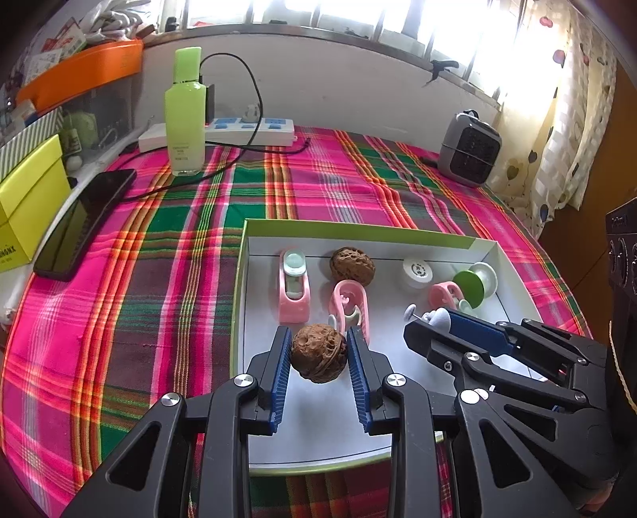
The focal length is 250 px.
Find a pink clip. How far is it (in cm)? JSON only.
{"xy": [348, 297], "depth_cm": 15.6}
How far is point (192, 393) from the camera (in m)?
0.111
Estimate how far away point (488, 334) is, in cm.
11.9
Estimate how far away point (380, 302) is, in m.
0.175
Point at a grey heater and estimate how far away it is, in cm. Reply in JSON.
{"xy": [472, 144], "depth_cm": 32.8}
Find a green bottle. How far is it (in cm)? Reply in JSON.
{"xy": [184, 99], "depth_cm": 18.0}
